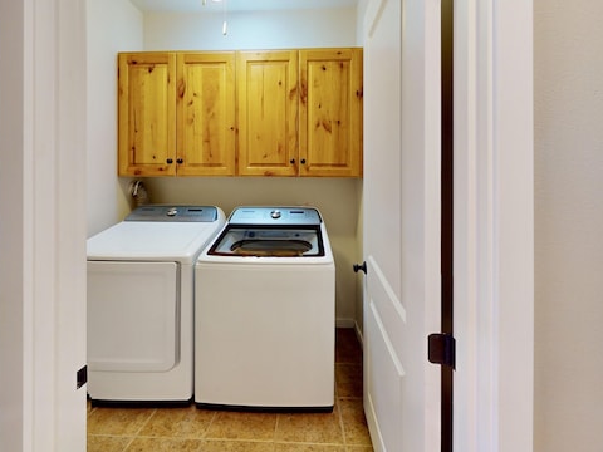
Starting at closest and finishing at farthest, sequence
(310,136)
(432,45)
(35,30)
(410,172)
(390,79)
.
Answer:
(35,30) < (432,45) < (410,172) < (390,79) < (310,136)

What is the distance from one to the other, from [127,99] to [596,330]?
10.0 ft

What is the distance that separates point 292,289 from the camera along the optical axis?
7.12 feet

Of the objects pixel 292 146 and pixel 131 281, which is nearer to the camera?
pixel 131 281

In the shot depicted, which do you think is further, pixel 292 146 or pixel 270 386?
pixel 292 146

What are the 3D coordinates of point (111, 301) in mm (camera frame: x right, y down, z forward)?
(-997, 398, 2186)

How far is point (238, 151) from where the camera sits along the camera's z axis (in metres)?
3.02

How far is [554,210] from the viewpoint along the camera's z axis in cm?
75

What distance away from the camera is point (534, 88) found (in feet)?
2.43

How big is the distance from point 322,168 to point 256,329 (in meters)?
1.32

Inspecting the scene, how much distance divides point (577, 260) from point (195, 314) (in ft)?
6.08

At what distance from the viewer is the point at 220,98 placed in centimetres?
300

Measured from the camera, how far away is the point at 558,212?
75 centimetres

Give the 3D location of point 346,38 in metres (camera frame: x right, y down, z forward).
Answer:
(0.35, -1.48, 3.32)

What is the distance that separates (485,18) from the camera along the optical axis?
735 millimetres

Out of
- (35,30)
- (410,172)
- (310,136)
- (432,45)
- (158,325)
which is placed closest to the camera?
(35,30)

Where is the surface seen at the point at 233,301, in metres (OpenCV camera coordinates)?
(-0.36, 0.39, 2.18)

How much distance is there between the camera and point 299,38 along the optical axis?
334 cm

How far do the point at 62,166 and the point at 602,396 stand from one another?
1070 millimetres

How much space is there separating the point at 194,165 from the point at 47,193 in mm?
2331

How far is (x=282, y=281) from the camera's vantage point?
2.17 m

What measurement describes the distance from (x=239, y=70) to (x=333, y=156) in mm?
902

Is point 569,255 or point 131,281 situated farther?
point 131,281
